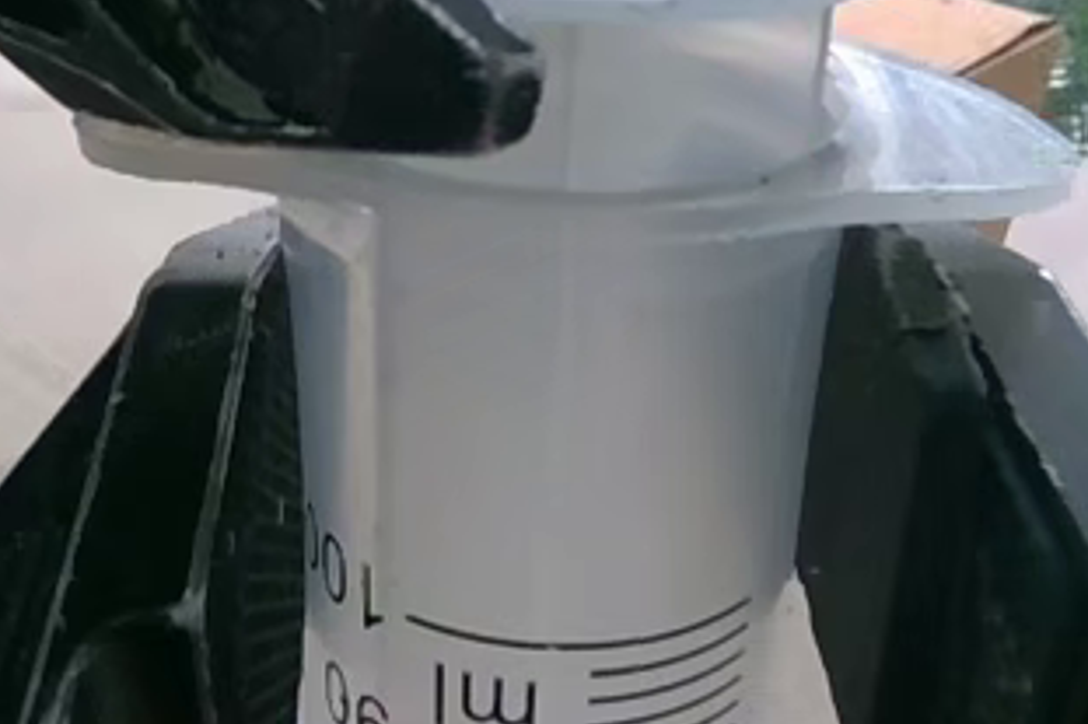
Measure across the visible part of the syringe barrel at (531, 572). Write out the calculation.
Actual size ≈ 3.0 cm
Endpoints: (313, 568), (785, 577)
Apparent size = √((785 − 313)² + (577 − 568)²) = 472 px
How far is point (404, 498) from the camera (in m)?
0.084
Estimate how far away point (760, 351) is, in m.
0.080
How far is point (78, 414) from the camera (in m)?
0.072
